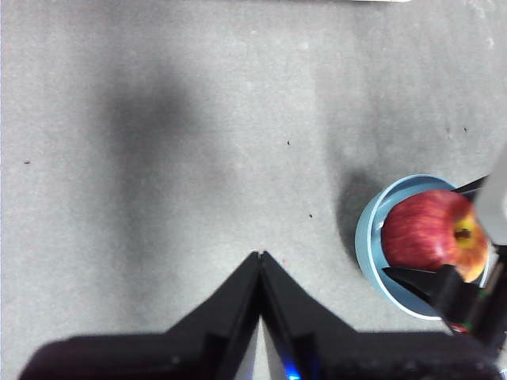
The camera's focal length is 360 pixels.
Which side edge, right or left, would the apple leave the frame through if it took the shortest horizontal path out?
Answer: right
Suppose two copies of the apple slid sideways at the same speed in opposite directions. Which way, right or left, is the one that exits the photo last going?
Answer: left
